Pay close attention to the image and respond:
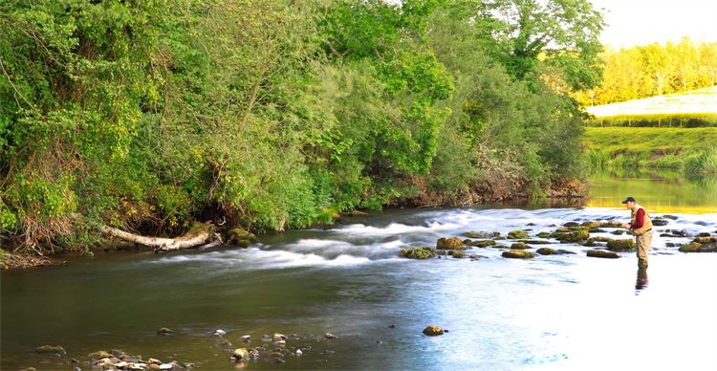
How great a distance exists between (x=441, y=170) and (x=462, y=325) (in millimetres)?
25614

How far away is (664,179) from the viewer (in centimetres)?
7212

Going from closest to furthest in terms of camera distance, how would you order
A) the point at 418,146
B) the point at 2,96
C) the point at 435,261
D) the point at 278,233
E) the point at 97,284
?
1. the point at 2,96
2. the point at 97,284
3. the point at 435,261
4. the point at 278,233
5. the point at 418,146

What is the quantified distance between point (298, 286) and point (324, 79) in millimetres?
12707

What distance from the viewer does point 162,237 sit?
85.4ft

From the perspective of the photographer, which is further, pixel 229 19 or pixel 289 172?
pixel 289 172

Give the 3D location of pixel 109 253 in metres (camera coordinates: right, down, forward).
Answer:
(-7.35, 2.02, 24.67)

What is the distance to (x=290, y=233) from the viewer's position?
30375 mm

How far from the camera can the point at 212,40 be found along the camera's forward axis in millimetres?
22266

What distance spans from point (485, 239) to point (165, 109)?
13232 millimetres

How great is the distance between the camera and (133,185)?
23.8 meters

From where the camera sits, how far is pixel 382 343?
1504 cm

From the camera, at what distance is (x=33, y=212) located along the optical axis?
2009cm

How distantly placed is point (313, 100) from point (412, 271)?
30.8 feet

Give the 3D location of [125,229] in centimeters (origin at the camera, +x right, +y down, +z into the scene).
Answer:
(-704, 134, 2528)

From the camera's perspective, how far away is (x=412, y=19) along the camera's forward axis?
125 ft

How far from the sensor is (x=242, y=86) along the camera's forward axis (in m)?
26.8

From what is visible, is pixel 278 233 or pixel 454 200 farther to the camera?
pixel 454 200

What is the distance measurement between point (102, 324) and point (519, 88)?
36470mm

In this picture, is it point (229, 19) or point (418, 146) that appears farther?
point (418, 146)

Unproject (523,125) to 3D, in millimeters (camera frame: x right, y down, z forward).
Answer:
(9712, -3519, 49219)

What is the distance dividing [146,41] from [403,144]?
2149cm

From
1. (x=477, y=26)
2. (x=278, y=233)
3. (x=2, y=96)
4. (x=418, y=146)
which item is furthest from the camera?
(x=477, y=26)
